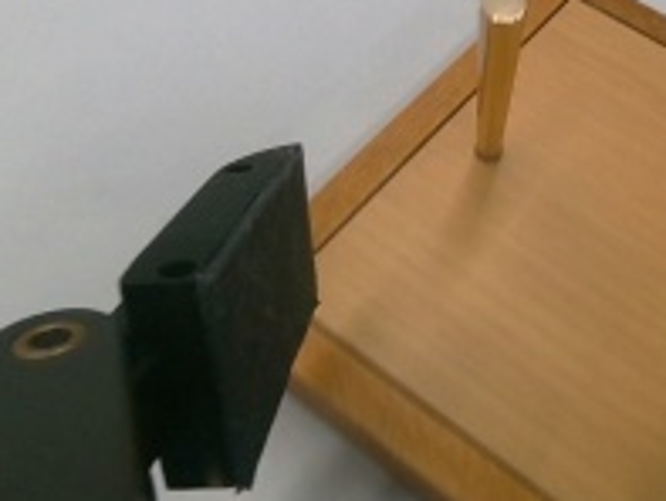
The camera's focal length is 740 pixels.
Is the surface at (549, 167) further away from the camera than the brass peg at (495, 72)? Yes.
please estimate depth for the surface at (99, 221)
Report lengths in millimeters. 171
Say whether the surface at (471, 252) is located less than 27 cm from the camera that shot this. Yes.
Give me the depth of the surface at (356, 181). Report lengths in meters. 0.154
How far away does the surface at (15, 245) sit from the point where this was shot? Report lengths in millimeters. 169
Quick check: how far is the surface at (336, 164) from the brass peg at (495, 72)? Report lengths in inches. 2.2
